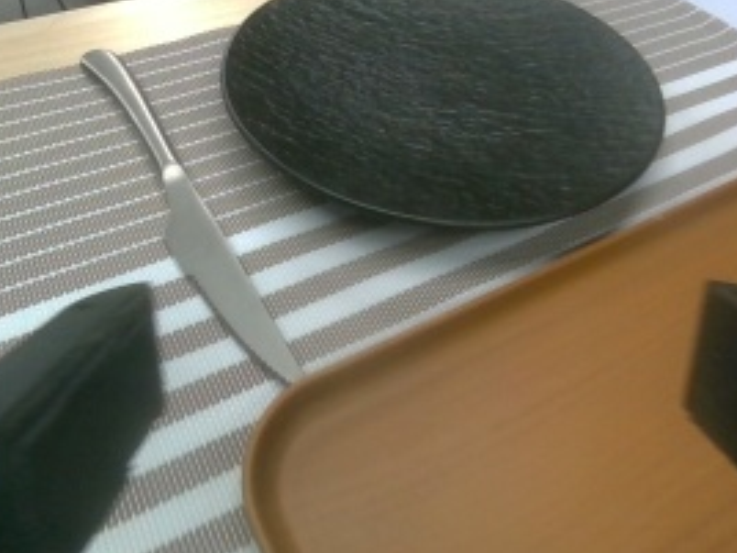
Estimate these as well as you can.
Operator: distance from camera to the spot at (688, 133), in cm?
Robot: 30.2 cm or so.
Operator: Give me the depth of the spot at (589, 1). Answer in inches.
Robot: Roughly 15.1 in from the viewpoint.
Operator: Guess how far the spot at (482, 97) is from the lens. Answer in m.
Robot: Its depth is about 0.294 m.
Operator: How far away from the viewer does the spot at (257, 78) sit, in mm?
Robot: I'd say 278 mm.
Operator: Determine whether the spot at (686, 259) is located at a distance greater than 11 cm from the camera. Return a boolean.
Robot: True
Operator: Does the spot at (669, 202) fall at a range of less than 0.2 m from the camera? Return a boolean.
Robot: False
